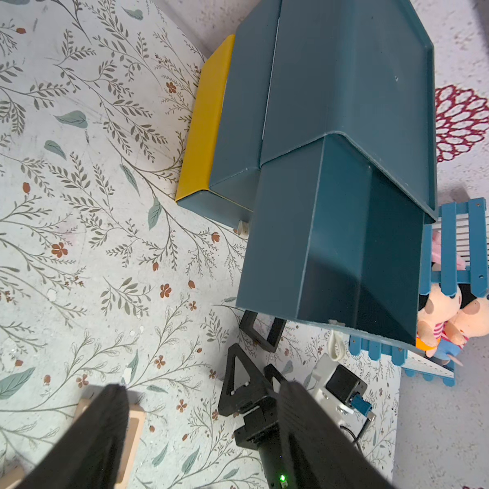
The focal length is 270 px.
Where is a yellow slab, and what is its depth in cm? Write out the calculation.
Position in the image: (205, 119)
Opposite edges: (191, 194), (222, 42)
Apparent size = sqrt((222 - 191)^2 + (194 - 42)^2) = 155 px
Actual size ≈ 19.5 cm
Depth = focal length * actual size / apparent size = 270 * 19.5 / 155 = 34.0 cm
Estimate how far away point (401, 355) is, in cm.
50.9
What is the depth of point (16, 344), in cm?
24.8
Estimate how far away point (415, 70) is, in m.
0.288
